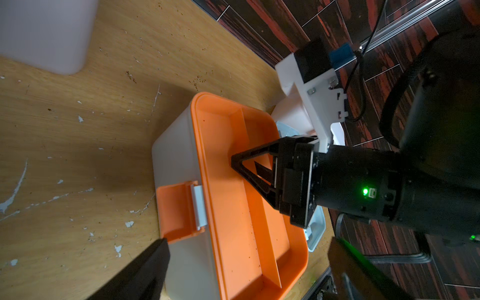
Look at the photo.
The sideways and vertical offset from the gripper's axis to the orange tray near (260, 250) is 1.8cm right and 10.0cm down.
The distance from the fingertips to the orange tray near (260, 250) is 12.1cm.
